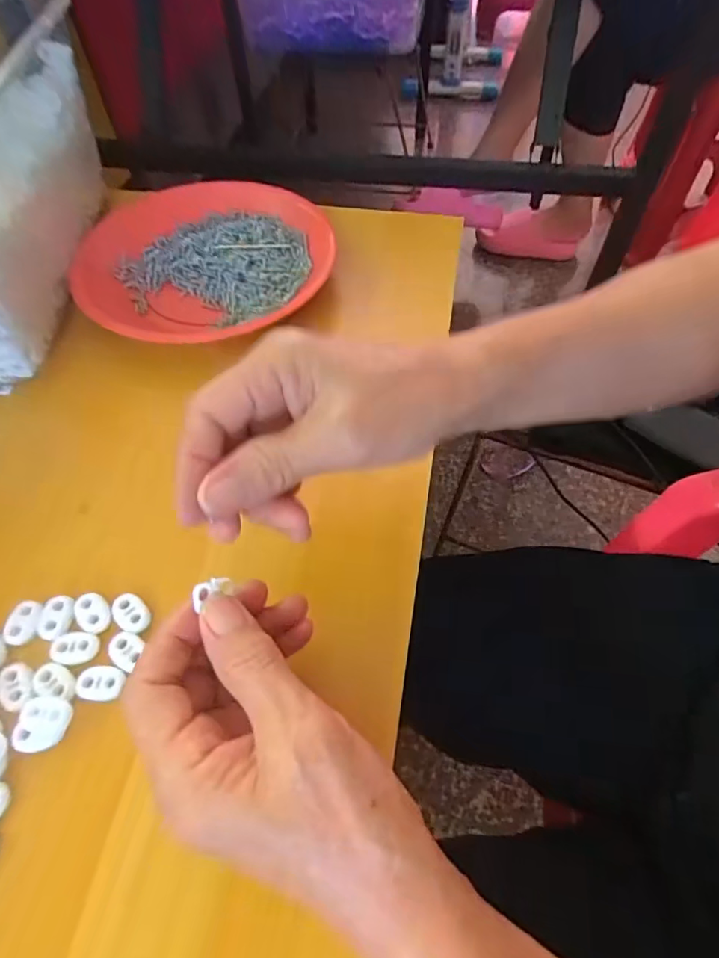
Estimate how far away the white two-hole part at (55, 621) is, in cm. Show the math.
Edges: (63, 595), (49, 642)
Physical size ≈ 2.5 cm
Size in pixels = √((63 - 49)² + (642 - 595)²) = 49 px
Focal length ≈ 520 px
Depth = focal length × physical size / size in pixels = 520 × 2.5 / 49 = 26.5 cm
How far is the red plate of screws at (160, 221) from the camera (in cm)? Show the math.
Edges: (68, 284), (335, 239)
Physical size ≈ 21.2 cm
Size in pixels = √((335 - 68)² + (284 - 239)²) = 271 px
Depth = focal length × physical size / size in pixels = 520 × 21.2 / 271 = 40.7 cm
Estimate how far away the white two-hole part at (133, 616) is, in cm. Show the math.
Edges: (131, 593), (131, 633)
Physical size ≈ 2.0 cm
Size in pixels = 633 - 593 = 40 px
Depth = focal length × physical size / size in pixels = 520 × 2.0 / 40 = 26.0 cm
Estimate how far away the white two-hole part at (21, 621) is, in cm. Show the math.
Edges: (22, 601), (21, 646)
Physical size ≈ 2.2 cm
Size in pixels = √((22 - 21)² + (646 - 601)²) = 45 px
Depth = focal length × physical size / size in pixels = 520 × 2.2 / 45 = 25.4 cm
